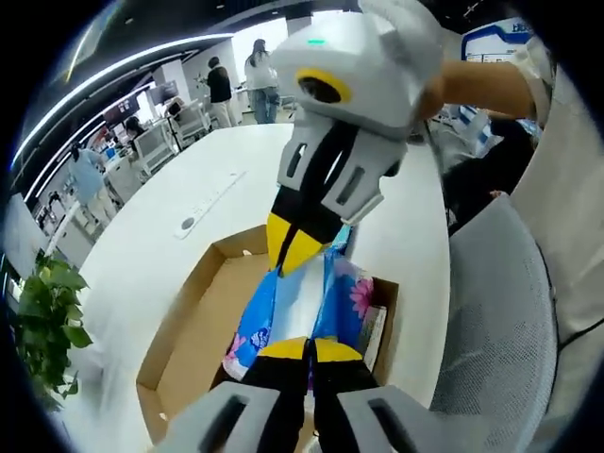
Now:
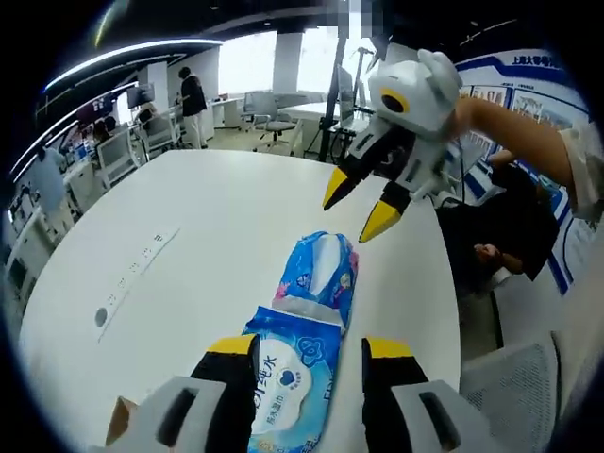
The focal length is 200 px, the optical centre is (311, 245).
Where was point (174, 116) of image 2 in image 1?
[202, 106]
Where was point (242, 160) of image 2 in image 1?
[284, 129]
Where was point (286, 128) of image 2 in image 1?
hidden
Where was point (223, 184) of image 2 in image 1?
[274, 143]
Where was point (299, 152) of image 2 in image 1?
hidden
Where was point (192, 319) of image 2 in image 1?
[267, 205]
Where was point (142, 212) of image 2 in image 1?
[213, 166]
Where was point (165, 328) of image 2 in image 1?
[248, 213]
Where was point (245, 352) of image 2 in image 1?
on the gripper
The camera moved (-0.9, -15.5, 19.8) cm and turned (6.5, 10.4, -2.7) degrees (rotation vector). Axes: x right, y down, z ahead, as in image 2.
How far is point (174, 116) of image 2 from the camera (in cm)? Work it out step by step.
Match in image 1: (202, 106)
Lens distortion: too large to triangulate
Depth ≈ 188.3 cm
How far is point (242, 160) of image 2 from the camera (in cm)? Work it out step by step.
Match in image 1: (284, 129)
Lens distortion: too large to triangulate
Depth ≈ 59.7 cm
